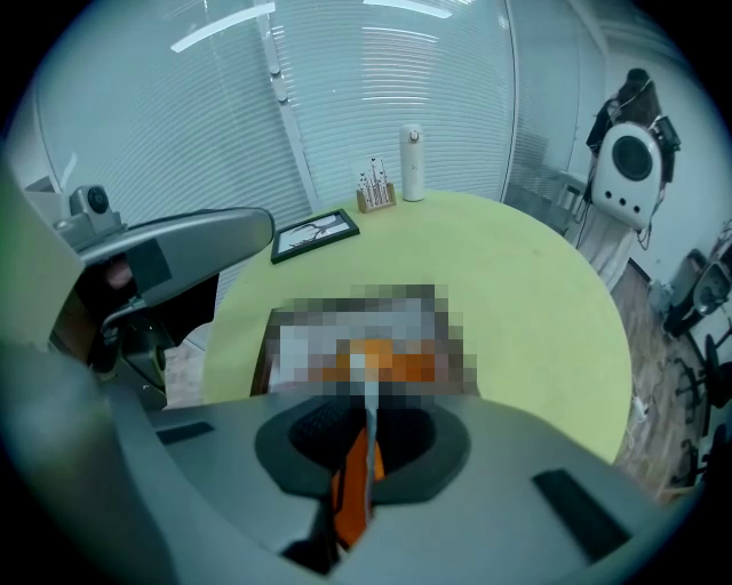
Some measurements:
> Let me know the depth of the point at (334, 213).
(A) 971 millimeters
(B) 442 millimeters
B
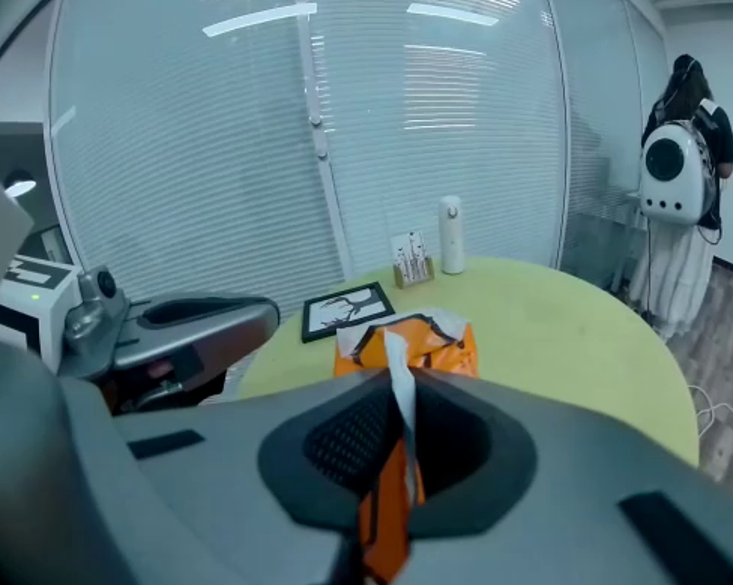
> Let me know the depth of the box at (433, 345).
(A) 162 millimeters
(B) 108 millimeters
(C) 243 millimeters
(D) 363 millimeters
B
